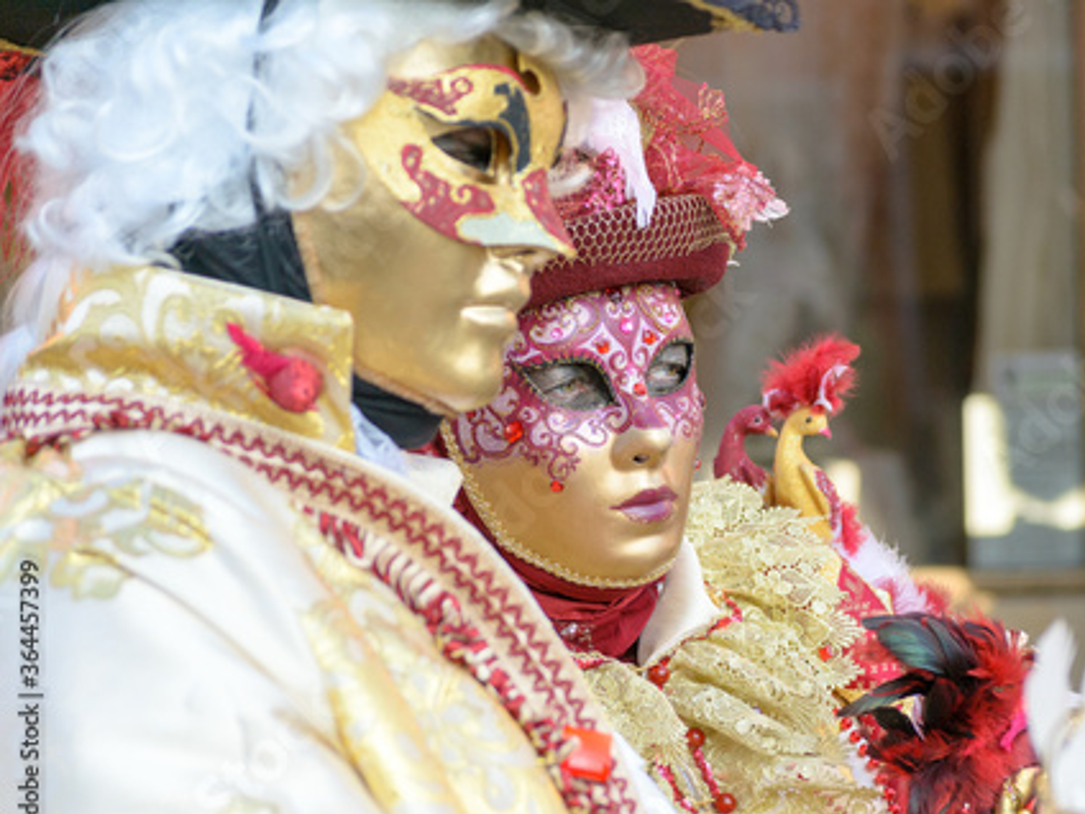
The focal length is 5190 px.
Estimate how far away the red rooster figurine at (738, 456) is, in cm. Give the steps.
Edges: (757, 404), (757, 489)
True size ≈ 5.7 cm
Size in pixels = 489 - 404 = 85 px
Distance = focal length · true size / size in pixels = 5190 · 5.7 / 85 = 348.0 cm
